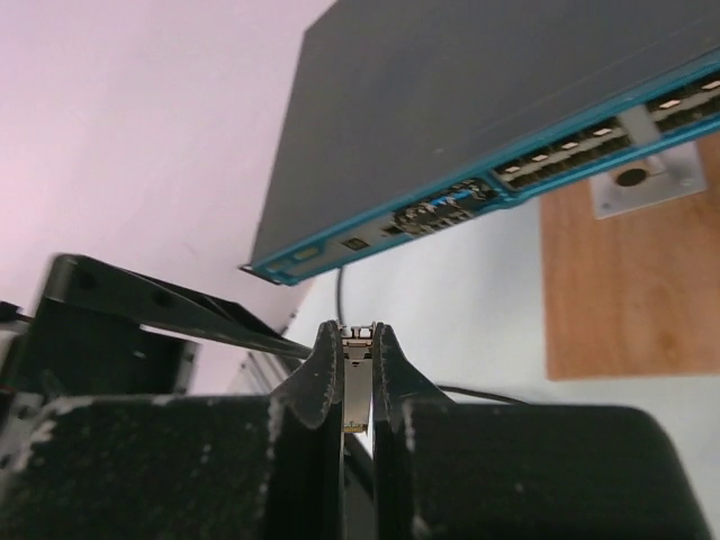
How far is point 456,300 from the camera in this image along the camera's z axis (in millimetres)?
591

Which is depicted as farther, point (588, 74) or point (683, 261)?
point (683, 261)

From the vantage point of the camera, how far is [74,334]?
0.198 meters

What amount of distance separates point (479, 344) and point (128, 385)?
1.364 ft

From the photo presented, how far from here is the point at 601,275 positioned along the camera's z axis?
0.456 meters

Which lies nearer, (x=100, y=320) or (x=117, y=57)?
(x=100, y=320)

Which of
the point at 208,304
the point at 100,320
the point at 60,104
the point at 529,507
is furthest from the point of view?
the point at 60,104

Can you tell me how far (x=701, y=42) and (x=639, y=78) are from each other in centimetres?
2.0

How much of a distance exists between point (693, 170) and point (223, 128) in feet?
2.167

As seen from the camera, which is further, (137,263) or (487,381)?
(137,263)

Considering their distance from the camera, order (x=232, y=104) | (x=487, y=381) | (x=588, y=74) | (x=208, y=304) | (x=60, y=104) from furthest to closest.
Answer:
(x=232, y=104), (x=60, y=104), (x=487, y=381), (x=208, y=304), (x=588, y=74)

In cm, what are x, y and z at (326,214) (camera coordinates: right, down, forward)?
(-2.6, -4.0, 30.0)

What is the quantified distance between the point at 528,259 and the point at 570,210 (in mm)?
74

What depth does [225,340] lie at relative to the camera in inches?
8.57

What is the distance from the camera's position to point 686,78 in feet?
0.515

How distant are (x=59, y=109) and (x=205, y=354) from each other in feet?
1.657

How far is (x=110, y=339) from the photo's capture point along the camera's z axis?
21.1 centimetres

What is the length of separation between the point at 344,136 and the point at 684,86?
0.208m

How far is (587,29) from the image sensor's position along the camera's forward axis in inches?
7.58

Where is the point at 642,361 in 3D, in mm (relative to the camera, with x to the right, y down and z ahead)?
(257, 82, 402)

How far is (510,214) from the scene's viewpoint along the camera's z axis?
575 mm

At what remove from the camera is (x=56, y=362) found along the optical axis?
19.3 centimetres

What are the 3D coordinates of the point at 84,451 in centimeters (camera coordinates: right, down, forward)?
(-2.3, 1.5, 3.6)
